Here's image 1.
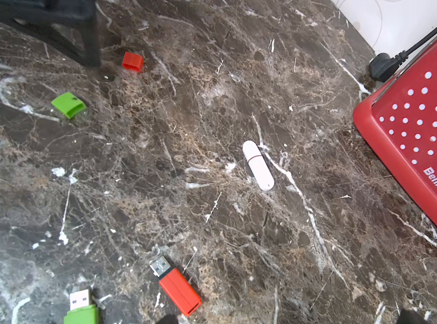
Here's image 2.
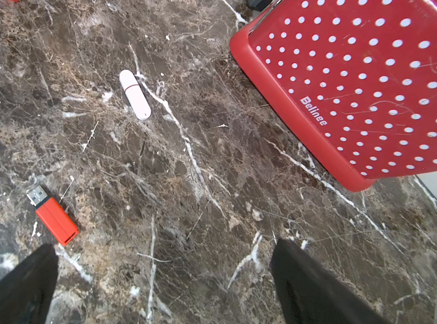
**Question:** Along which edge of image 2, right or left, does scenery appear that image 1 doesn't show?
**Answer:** Right.

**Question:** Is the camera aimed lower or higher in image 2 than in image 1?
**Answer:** Lower.

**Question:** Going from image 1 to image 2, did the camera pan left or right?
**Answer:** Right.

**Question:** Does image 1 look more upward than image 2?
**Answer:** Yes.

